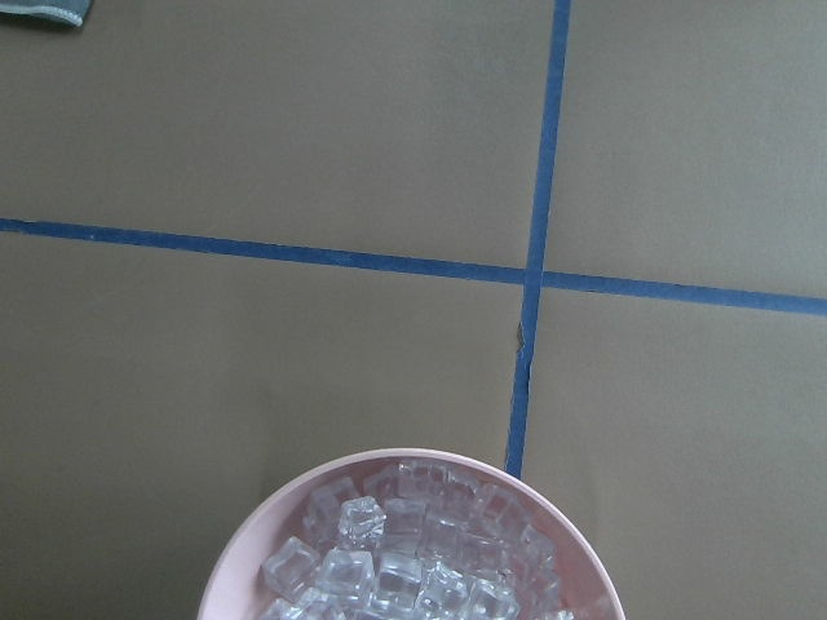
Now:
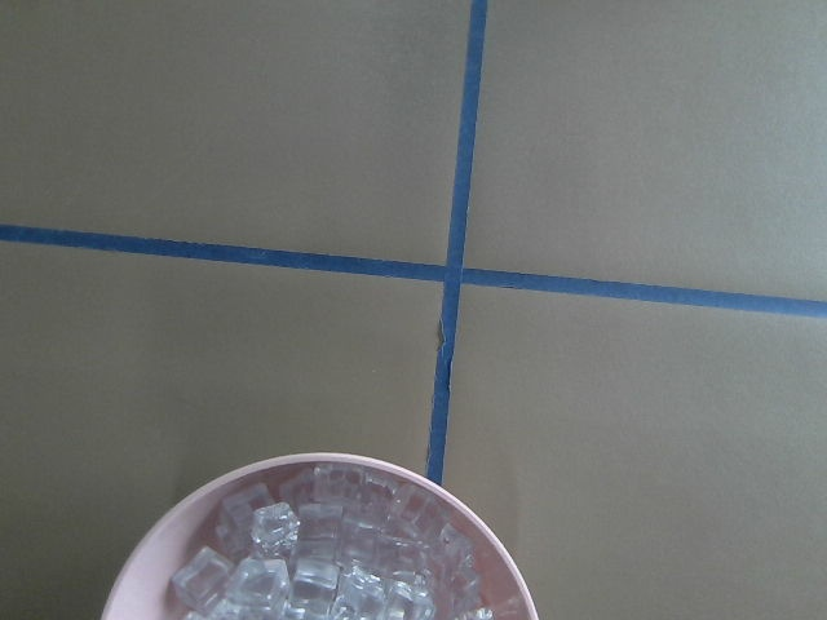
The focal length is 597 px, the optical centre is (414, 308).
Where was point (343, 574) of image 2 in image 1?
[425, 569]
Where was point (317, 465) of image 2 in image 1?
[401, 461]
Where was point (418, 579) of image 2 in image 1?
[499, 578]
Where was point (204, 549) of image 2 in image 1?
[292, 539]
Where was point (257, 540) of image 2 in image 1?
[344, 532]
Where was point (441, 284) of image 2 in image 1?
[521, 287]
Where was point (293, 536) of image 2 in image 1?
[379, 530]
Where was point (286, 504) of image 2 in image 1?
[371, 498]
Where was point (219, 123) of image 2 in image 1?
[307, 131]
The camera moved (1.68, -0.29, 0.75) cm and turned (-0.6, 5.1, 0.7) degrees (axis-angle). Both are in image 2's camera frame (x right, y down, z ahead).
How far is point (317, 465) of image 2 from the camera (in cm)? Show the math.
Match in image 1: (401, 461)
Lens distortion: small
Without the rotation = (401, 461) rotated by (0.6, -5.1, -0.7) degrees = (350, 456)
Disparity in x = 350 - 317 = 33 px
Pixels from centre = 350 - 414 = -64 px
Depth = (focal length * move right - pixels from centre * move ahead) / disparity = (597 * 1.68 - (-64) * 0.75) / 33 = (1002.96 - (-48)) / 33 = 1050.96 / 33 = 31.8 cm
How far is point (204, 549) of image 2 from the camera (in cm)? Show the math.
Match in image 1: (292, 539)
Lens distortion: small
Without the rotation = (292, 539) rotated by (0.6, -5.1, -0.7) degrees = (239, 539)
Disparity in x = 239 - 204 = 35 px
Pixels from centre = 239 - 414 = -175 px
Depth = (focal length * move right - pixels from centre * move ahead) / disparity = (597 * 1.68 - (-175) * 0.75) / 35 = (1002.96 - (-131.25)) / 35 = 1134.21 / 35 = 32.4 cm
